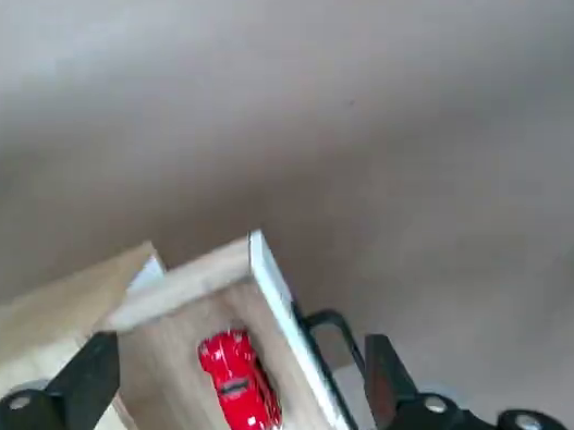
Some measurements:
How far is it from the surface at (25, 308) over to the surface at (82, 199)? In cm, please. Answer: 12.7
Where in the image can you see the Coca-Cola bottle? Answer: Not in the image.
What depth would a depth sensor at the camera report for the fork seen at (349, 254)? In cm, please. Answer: Not found.
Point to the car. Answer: (242, 384)
